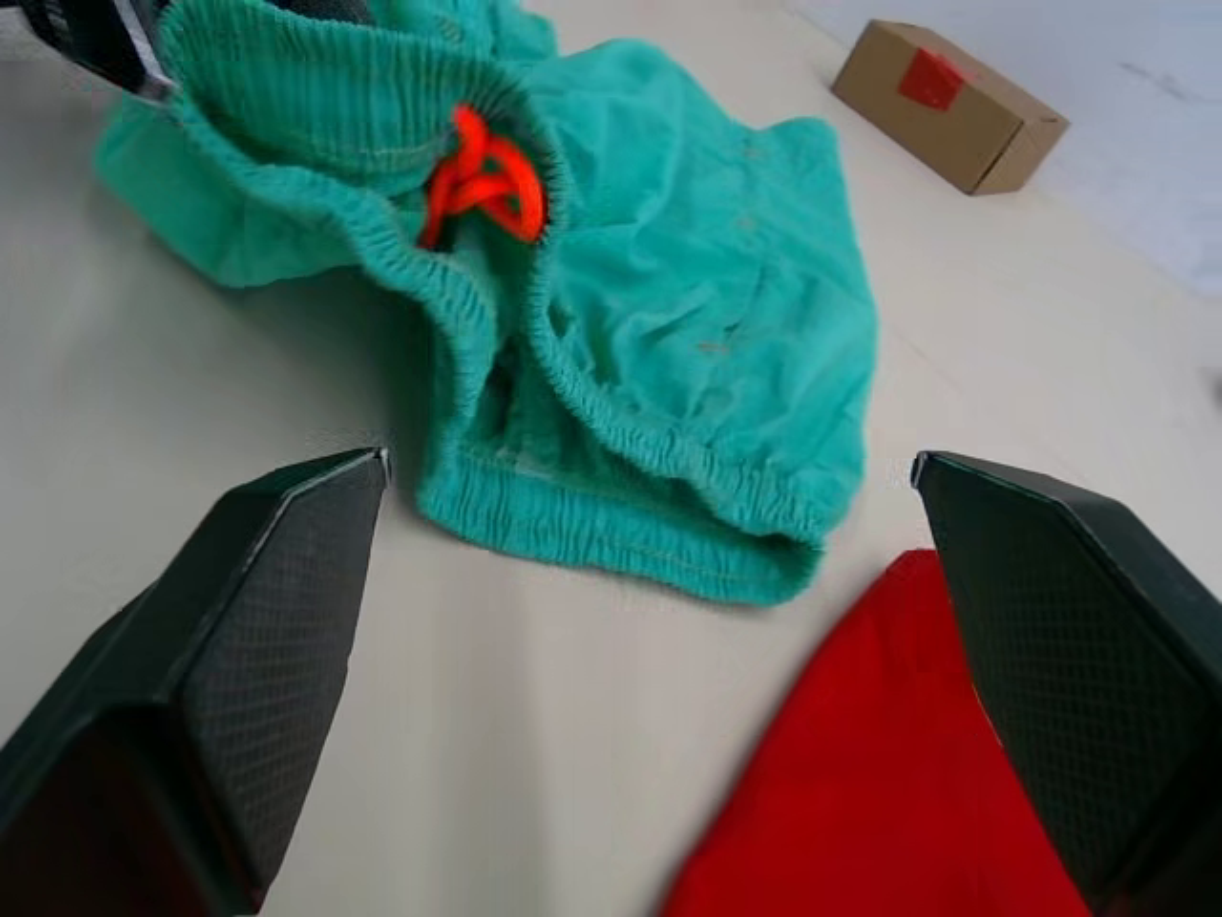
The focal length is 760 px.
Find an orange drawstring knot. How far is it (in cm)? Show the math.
Position in the image: (487, 182)
Opposite edges: (432, 175), (545, 189)
Span in the image = sqrt((545 - 432)^2 + (189 - 175)^2) = 114 px
Actual span ≈ 2.4 cm
Distance from the camera = focal length * actual span / span in the image = 760 * 2.4 / 114 = 16.0 cm
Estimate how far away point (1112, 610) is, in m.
0.063
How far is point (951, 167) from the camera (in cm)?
55.0
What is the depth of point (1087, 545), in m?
0.066
